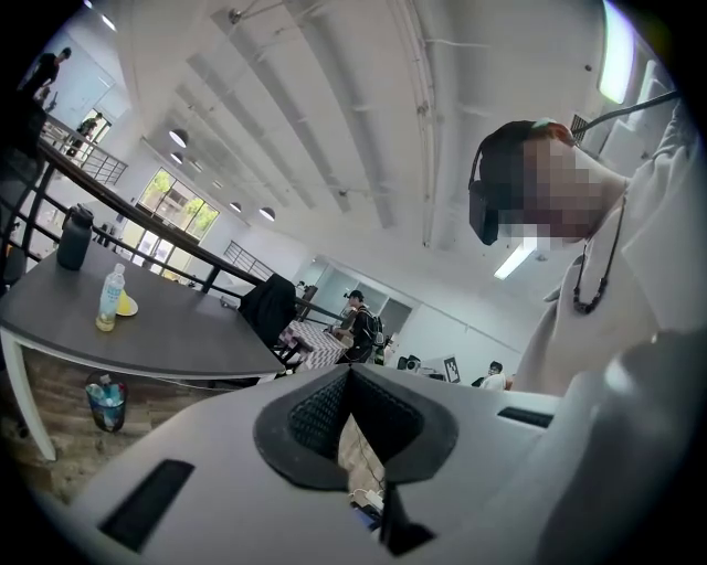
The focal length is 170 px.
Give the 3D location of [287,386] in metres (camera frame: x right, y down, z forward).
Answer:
(-0.032, 0.052, 0.073)

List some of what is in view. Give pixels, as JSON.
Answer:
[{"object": "dark flask", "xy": [75, 237]}, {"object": "grey table", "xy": [166, 332]}, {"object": "yellow corn cob", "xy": [126, 302]}, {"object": "blue bin", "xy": [105, 404]}]

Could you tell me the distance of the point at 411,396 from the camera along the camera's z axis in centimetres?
6.7

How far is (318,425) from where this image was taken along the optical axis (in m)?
0.07

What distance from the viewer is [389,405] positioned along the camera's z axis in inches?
2.78

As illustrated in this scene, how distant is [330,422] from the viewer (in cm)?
8.0

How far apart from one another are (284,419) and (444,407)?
66 millimetres

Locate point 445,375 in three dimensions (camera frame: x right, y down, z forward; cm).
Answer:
(16.6, 16.3, 25.2)

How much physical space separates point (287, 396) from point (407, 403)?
0.177 ft

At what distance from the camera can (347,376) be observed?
96 mm

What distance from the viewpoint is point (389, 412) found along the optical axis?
0.228 feet

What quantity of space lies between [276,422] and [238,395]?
0.085ft

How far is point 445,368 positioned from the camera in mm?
263

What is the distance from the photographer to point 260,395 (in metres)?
0.06

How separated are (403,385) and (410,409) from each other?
0.052 feet
